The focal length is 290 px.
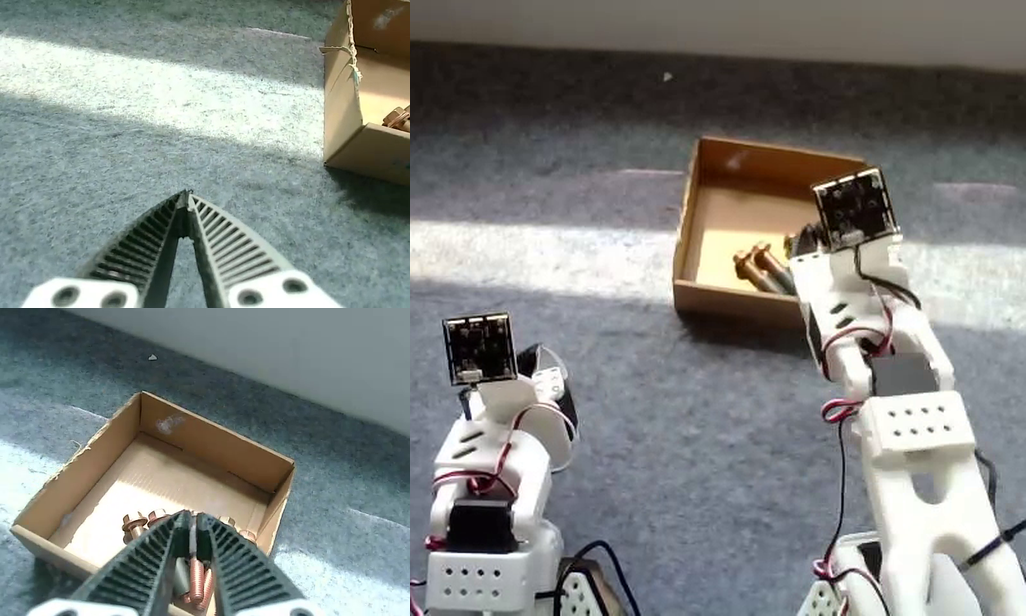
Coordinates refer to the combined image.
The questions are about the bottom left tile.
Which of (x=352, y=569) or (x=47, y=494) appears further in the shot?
(x=352, y=569)

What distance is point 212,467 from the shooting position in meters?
0.298

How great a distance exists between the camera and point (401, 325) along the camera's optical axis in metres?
0.297

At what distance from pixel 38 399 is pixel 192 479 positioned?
0.183 meters

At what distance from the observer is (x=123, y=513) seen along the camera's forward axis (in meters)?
0.253

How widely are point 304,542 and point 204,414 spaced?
0.576 feet

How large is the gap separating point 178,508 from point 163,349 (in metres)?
0.239

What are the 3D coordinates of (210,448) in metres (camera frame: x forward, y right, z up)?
(0.283, 0.006, 0.014)

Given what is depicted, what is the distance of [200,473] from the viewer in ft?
0.956

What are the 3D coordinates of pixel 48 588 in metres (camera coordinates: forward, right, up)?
(0.212, -0.111, -0.090)

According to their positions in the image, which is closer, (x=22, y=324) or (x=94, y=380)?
(x=94, y=380)

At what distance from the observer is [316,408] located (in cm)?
38.9

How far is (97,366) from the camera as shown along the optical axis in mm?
358

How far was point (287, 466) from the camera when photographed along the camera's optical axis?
25.7 centimetres

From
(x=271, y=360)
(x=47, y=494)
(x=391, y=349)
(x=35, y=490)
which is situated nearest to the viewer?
(x=47, y=494)

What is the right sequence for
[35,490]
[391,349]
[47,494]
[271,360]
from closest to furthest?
[47,494]
[35,490]
[391,349]
[271,360]

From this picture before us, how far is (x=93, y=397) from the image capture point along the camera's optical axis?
32.8 centimetres

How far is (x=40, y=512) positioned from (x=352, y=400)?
370 millimetres

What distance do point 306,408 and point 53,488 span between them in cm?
31.1

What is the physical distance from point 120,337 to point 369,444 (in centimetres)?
35.4

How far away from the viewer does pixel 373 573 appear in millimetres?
265

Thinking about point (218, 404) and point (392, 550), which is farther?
point (218, 404)

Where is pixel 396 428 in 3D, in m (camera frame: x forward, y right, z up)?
(0.390, 0.257, 0.045)
